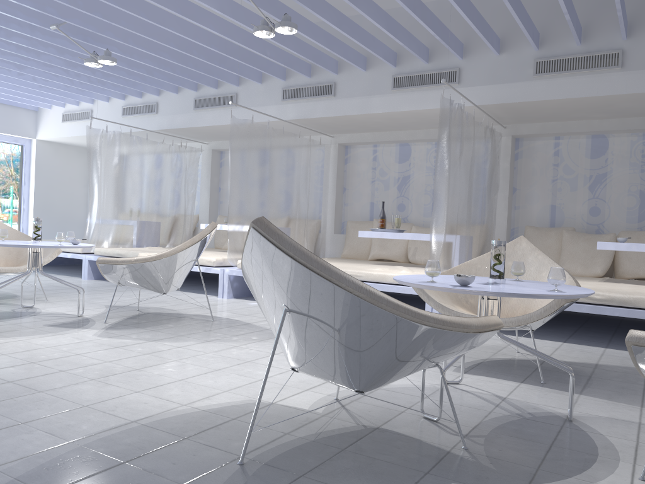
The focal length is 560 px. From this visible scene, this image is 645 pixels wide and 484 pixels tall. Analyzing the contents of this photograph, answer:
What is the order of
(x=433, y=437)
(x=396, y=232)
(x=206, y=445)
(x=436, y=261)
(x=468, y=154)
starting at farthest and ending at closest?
(x=396, y=232) → (x=468, y=154) → (x=436, y=261) → (x=433, y=437) → (x=206, y=445)

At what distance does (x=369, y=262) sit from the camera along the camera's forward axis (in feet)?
20.8

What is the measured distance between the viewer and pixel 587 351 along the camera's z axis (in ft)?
12.4

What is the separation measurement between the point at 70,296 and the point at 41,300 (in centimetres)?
35

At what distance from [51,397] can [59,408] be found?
15cm

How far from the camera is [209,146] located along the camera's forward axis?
8.46 meters

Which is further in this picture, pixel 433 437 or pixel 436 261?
pixel 436 261

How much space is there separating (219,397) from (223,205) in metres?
6.42

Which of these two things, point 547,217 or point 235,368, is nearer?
point 235,368

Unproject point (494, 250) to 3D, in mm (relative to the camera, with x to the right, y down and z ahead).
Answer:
(743, 37, 2411)

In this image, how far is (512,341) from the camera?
2.36m

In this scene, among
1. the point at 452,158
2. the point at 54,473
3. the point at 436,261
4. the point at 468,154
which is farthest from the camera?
the point at 468,154

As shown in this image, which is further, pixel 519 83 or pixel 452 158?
pixel 519 83

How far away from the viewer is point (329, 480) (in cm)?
162

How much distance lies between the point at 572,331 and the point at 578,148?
2.30 meters

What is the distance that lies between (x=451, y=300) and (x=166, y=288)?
204 centimetres

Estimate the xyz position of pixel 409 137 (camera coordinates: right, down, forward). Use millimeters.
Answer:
(1050, -1272, 6775)

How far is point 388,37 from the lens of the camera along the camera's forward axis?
5.83 m

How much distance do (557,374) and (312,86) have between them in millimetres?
4301

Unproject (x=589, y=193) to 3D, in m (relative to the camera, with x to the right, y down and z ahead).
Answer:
(2.83, -0.52, 5.91)

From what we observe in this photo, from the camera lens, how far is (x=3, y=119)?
28.3ft

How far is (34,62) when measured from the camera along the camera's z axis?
21.2 ft

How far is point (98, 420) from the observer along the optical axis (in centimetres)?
202
